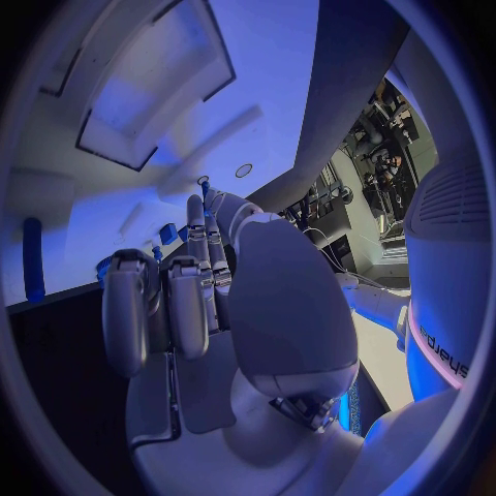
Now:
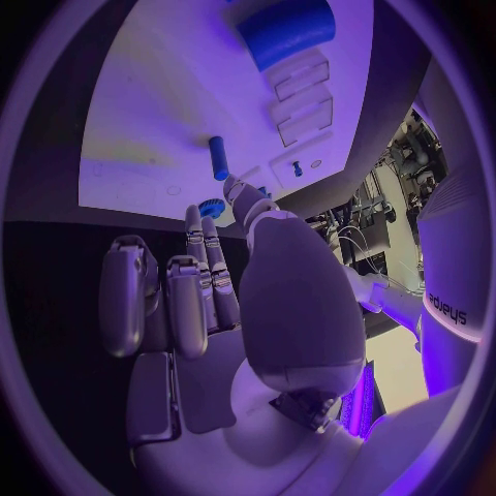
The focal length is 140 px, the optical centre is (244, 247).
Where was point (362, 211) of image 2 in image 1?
[319, 200]
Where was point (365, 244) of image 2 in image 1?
[326, 231]
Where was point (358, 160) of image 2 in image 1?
[313, 151]
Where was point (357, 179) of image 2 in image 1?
[313, 174]
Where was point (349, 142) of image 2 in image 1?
[299, 124]
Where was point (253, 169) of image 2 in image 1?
[136, 212]
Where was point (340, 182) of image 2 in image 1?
[292, 181]
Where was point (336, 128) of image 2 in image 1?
[269, 99]
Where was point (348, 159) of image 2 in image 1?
[300, 152]
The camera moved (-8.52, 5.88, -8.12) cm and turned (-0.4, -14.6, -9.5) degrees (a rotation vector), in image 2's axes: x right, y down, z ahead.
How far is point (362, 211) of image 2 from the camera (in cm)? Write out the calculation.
Same point in image 1: (319, 200)
Lens distortion: too large to triangulate
Depth by eye ≈ 122.0 cm
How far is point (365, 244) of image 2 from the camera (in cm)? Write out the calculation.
Same point in image 1: (326, 231)
Lens distortion: too large to triangulate
Depth by eye ≈ 120.8 cm
